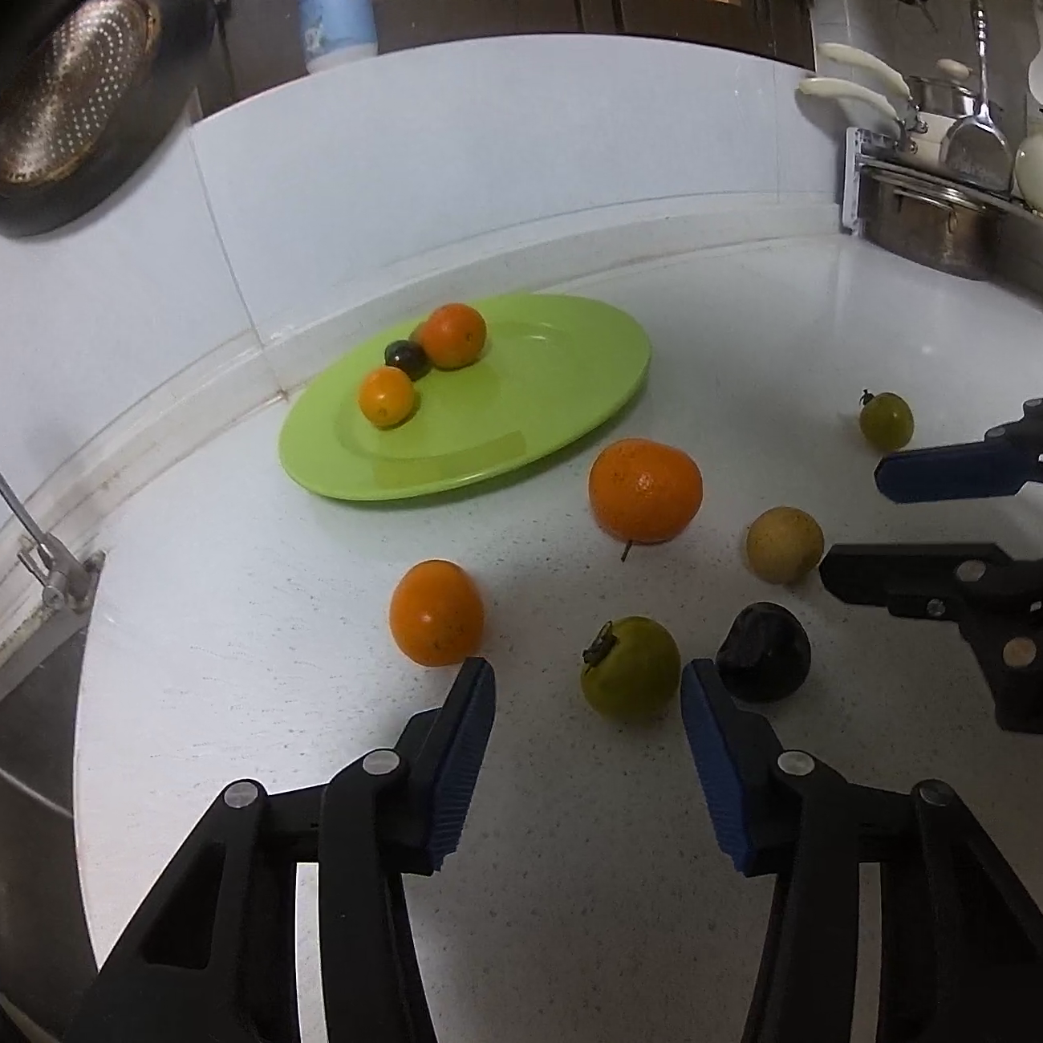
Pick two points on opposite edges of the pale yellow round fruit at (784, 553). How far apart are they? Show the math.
True size ≈ 2.6 cm
Opposite edges: (784, 506), (784, 584)
Apparent size = 584 − 506 = 78 px
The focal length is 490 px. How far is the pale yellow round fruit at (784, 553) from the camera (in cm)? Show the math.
Depth = focal length × true size / apparent size = 490 × 2.6 / 78 = 16.3 cm
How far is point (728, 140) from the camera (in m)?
0.386
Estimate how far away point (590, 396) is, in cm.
23.1
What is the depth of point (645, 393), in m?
0.254
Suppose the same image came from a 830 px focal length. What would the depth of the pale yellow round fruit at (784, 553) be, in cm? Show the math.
Depth = focal length × true size / apparent size = 830 × 2.6 / 78 = 27.7 cm
